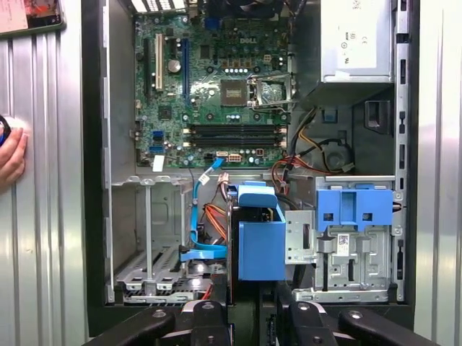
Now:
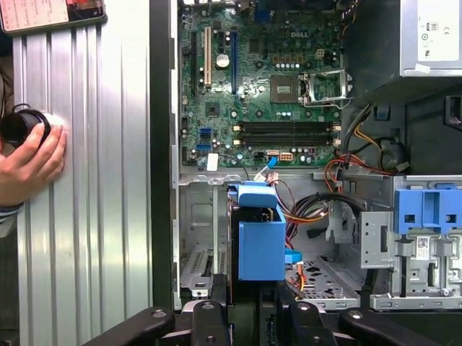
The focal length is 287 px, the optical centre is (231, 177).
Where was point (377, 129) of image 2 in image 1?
[326, 131]
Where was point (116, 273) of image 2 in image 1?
[75, 270]
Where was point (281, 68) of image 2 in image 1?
[231, 72]
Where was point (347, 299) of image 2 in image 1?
hidden
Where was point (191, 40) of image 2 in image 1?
[144, 47]
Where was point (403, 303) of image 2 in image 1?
[323, 297]
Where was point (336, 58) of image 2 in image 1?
[282, 63]
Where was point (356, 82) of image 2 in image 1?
[299, 86]
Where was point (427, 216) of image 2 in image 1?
[346, 215]
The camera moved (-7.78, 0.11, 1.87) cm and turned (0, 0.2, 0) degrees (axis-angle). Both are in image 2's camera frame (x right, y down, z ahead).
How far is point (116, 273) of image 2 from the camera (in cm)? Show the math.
In image 1: (75, 270)
Lens distortion: small
Corrected for the turn = (75, 270) rotated by (0, -0.2, 0) degrees = (74, 270)
Parallax in x = 74 - 116 = -42 px
Pixels from centre = 74 - 231 = -157 px
Depth = (focal length · move right - pixels from centre · move ahead) / parallax = (287 · (-7.78) - (-157) · 1.87) / (-42) = (-2232.86 - (-293.59)) / (-42) = -1939.27 / (-42) = 46.2 cm
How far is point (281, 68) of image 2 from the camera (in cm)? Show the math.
In image 1: (231, 72)
Lens distortion: small
Corrected for the turn = (231, 72) rotated by (0, -0.2, 0) degrees = (230, 72)
Parallax in x = 230 - 281 = -51 px
Pixels from centre = 230 - 231 = -1 px
Depth = (focal length · move right - pixels from centre · move ahead) / parallax = (287 · (-7.78) - (-1) · 1.87) / (-51) = (-2232.86 - (-1.87)) / (-51) = -2230.99 / (-51) = 43.7 cm
